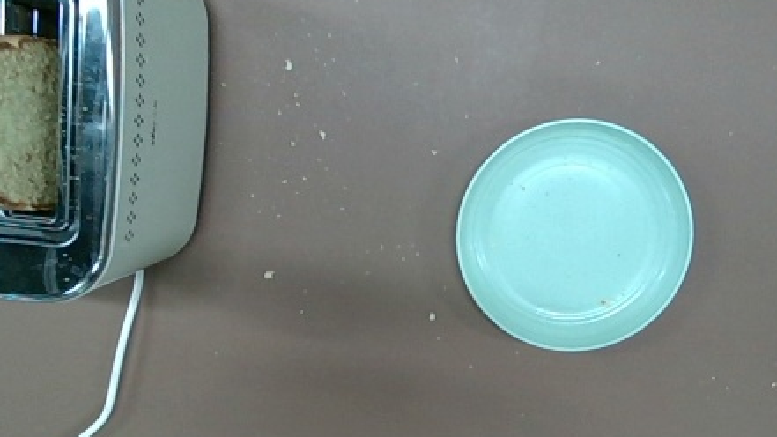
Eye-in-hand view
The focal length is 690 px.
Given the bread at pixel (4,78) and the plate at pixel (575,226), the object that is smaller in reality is the bread.
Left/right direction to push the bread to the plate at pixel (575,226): right.
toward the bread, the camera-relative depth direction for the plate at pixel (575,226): closer
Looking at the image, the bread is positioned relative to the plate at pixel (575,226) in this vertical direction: up.
